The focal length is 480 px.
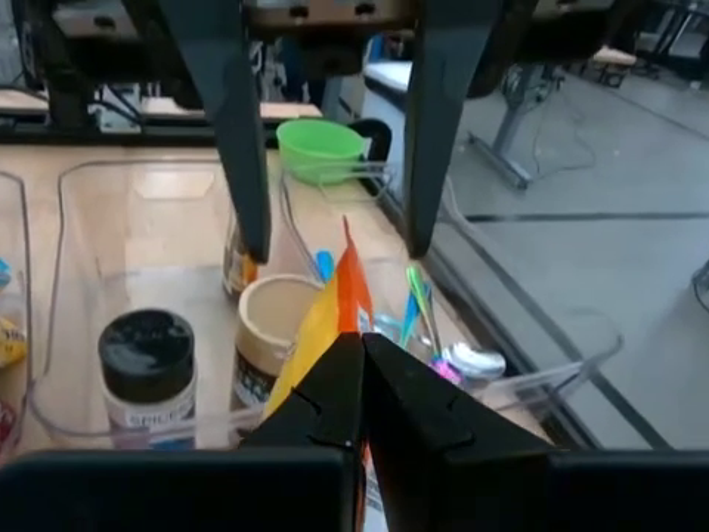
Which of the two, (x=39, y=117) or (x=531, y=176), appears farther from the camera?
(x=531, y=176)

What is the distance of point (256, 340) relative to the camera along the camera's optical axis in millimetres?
243

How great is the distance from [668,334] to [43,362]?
226.8 centimetres

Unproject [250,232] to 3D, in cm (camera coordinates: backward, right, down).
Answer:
(-12.1, -2.7, -0.9)

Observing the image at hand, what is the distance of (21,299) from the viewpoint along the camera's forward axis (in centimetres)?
36.9

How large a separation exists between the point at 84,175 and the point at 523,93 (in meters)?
2.874

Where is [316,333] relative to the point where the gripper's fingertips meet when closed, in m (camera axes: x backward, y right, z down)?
(-0.014, -0.011, -0.002)

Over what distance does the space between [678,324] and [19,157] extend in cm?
237.5

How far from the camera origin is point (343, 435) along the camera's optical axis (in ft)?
0.200

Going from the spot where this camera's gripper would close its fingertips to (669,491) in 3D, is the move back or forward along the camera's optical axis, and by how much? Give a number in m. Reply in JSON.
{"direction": "back", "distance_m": 0.073}

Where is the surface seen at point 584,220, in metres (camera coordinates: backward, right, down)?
(-2.722, 1.245, -0.246)

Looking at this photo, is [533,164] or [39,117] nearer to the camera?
[39,117]

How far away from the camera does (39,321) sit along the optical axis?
355 millimetres

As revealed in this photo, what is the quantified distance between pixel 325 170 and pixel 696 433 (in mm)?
1650

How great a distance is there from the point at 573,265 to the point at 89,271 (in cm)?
228.0

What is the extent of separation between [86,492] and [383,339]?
2.86 inches

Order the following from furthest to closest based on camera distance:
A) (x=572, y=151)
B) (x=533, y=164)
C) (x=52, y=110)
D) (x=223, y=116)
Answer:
(x=572, y=151) > (x=533, y=164) > (x=52, y=110) > (x=223, y=116)

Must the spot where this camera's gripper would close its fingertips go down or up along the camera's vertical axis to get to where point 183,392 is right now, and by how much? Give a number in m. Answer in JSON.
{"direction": "down", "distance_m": 0.043}

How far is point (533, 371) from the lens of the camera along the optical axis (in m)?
0.408

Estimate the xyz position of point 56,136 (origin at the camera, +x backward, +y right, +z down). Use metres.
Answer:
(-0.567, -0.375, -0.163)

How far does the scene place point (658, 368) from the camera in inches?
72.61

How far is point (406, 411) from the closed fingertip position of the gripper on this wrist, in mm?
40

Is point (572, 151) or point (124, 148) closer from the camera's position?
point (124, 148)

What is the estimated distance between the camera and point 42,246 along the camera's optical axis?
42.5cm

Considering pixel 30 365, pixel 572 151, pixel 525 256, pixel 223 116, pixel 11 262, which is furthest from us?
pixel 572 151

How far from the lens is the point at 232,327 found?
0.396m

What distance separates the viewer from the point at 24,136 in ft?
1.812
